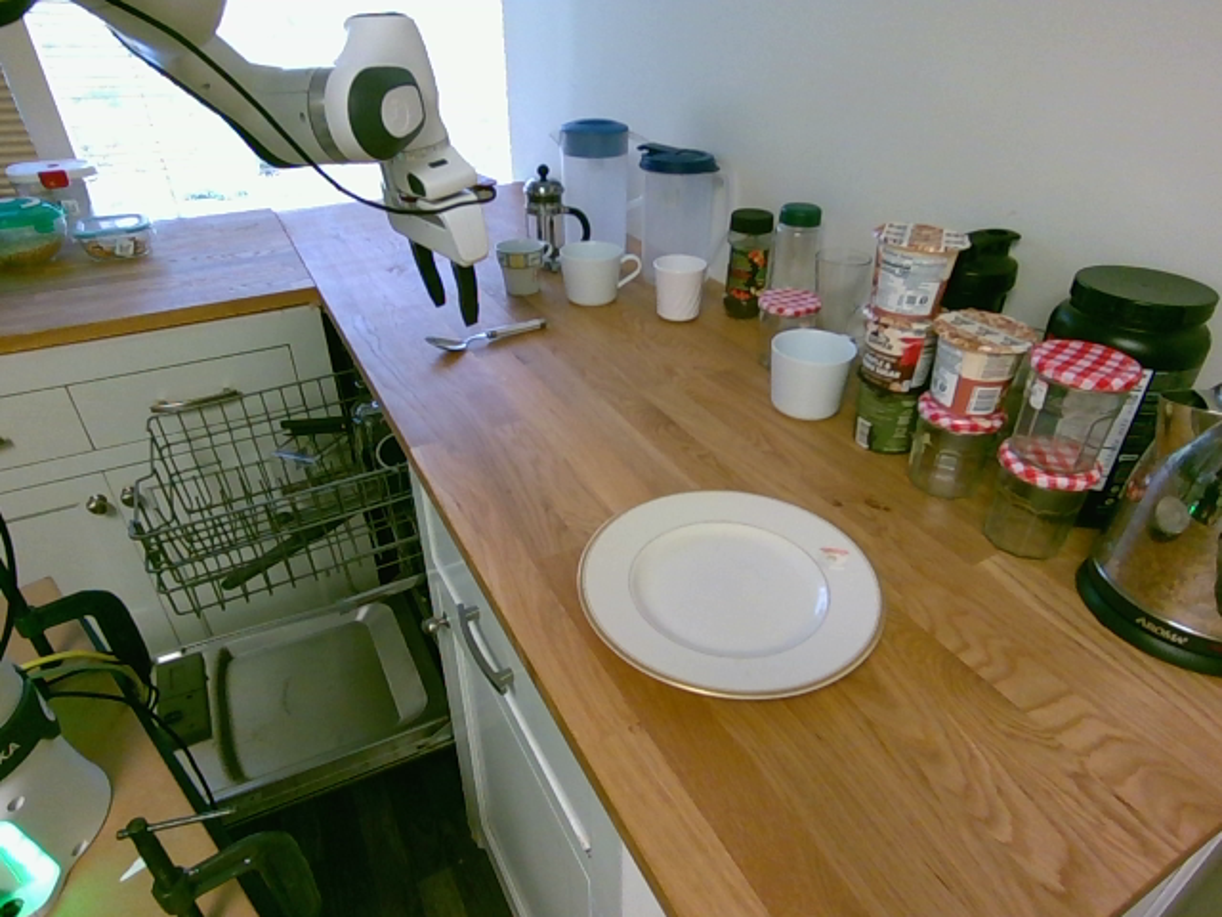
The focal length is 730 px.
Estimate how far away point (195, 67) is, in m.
0.65
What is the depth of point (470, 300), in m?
0.93
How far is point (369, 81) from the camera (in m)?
0.71
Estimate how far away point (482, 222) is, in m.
0.84
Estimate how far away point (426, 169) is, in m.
0.82
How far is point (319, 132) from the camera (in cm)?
72.6
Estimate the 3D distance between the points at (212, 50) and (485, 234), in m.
0.30
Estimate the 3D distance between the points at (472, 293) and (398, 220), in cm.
14.7
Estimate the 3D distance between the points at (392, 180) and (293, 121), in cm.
13.2
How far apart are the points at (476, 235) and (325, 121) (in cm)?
19.2
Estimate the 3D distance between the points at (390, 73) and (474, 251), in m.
0.20
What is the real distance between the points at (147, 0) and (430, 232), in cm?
39.6
